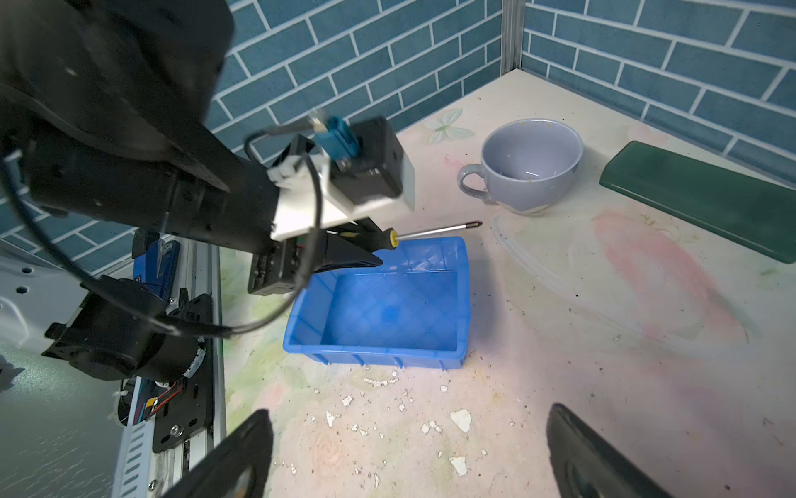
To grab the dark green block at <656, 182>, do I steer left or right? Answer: right
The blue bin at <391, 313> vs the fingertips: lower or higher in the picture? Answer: higher
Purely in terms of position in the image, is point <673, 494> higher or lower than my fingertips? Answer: lower
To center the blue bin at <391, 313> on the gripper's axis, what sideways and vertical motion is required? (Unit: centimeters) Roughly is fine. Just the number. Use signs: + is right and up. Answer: -1, -13
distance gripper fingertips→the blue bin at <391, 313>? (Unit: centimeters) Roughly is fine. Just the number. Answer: 27
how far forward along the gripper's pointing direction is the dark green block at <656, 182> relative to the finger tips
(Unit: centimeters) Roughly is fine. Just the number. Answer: 29
